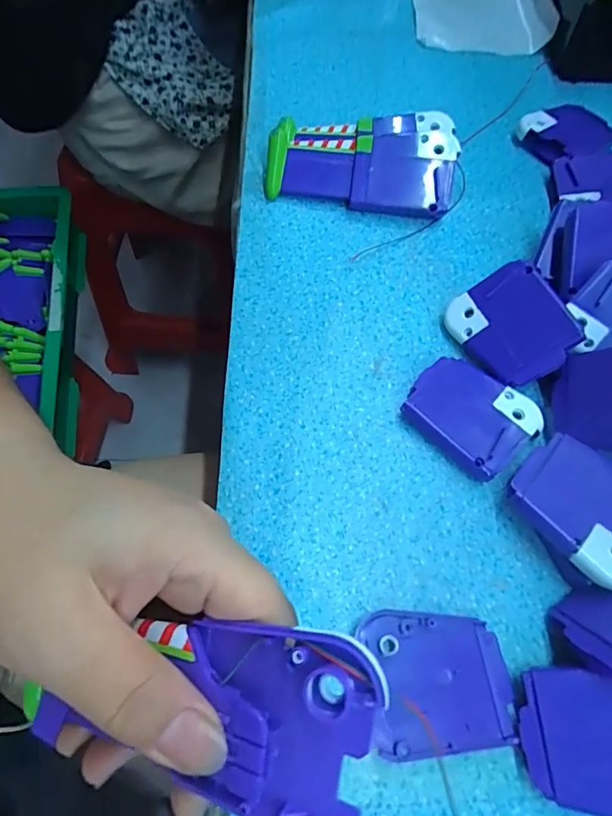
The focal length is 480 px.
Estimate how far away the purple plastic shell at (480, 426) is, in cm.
24.7
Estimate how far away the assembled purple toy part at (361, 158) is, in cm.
31.4
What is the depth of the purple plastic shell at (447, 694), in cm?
20.1
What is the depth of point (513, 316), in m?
0.252
